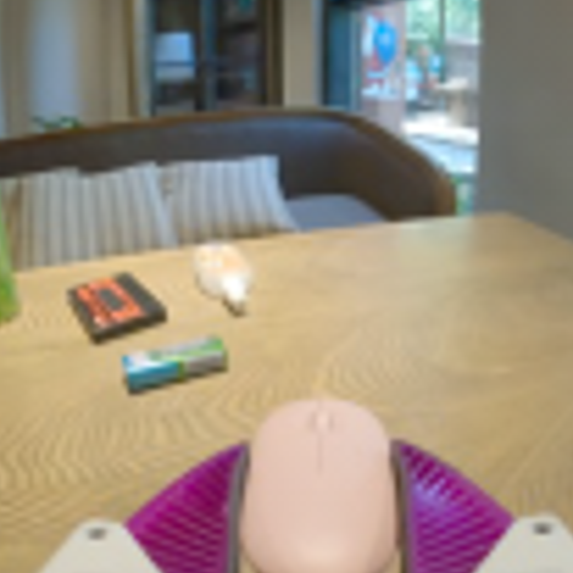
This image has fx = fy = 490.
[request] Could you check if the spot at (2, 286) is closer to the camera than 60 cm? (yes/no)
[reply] yes
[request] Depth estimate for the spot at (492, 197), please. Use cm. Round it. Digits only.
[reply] 134
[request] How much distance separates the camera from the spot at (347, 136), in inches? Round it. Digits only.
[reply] 60
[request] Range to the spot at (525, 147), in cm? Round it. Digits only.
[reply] 118
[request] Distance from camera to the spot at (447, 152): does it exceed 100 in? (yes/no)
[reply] no
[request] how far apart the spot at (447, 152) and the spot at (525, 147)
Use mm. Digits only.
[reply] 623
